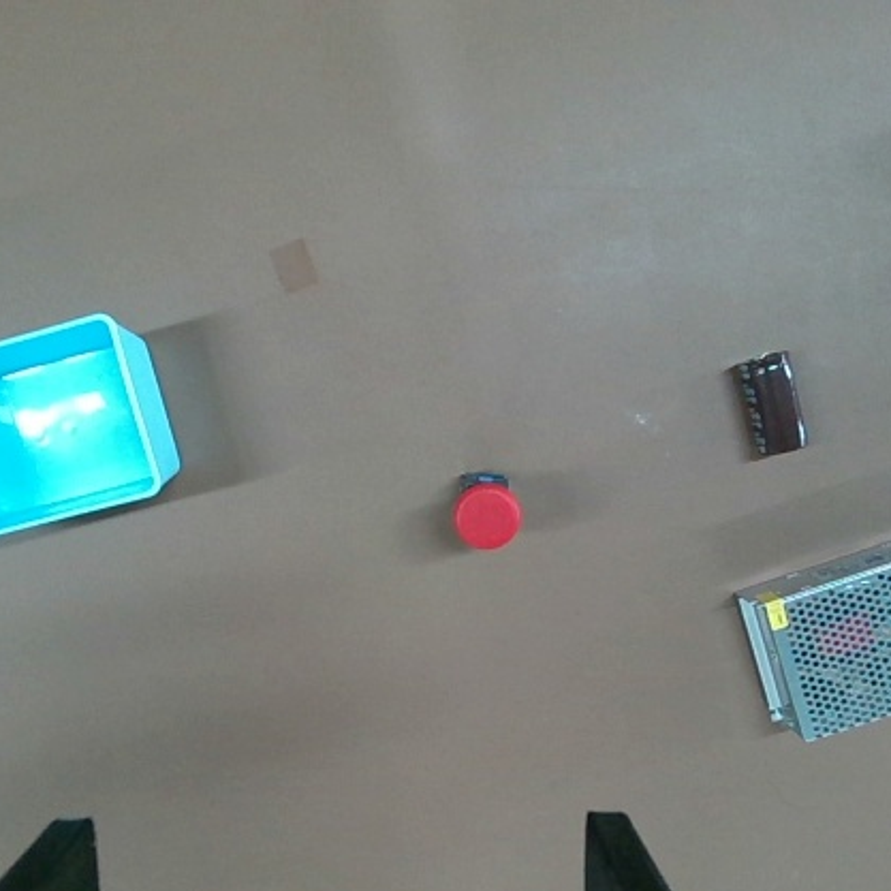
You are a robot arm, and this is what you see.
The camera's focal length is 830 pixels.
Input: The gripper tips — how far from the red cap in meters?
Output: 0.329
